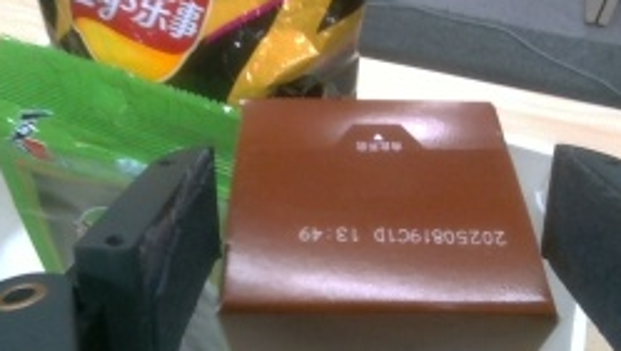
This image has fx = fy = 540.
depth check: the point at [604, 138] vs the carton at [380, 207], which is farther the point at [604, 138]
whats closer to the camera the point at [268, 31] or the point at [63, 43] the point at [268, 31]
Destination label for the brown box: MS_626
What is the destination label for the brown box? The destination label for the brown box is MS_626.
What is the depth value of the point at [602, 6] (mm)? around 1405 millimetres
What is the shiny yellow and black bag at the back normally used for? It is normally used to hold a snack and keep it fresh.
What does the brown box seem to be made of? Thin, glossy cardboard
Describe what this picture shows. A brown box with a printed code sits between two dark gripper fingers, with a green packet to its left and a yellow and black snack bag behind it.
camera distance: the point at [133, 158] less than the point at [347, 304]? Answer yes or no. no
